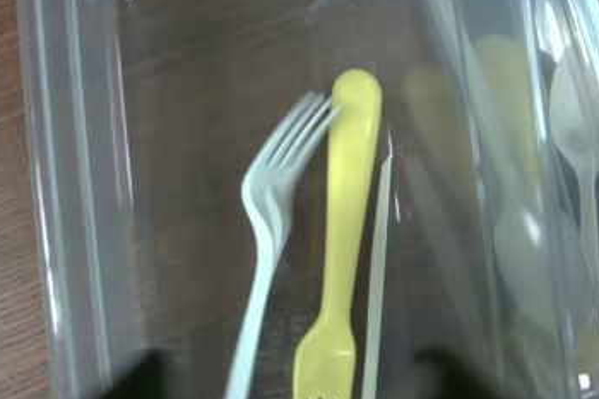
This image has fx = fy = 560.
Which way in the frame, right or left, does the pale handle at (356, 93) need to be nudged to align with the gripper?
Left
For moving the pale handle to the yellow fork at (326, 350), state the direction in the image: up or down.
Down
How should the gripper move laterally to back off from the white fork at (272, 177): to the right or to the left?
Right
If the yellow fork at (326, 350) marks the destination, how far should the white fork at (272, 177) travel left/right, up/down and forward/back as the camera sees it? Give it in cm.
Right 2.3 centimeters, down 7.3 centimeters, back 0.3 centimeters
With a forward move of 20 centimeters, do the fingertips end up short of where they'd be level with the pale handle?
No
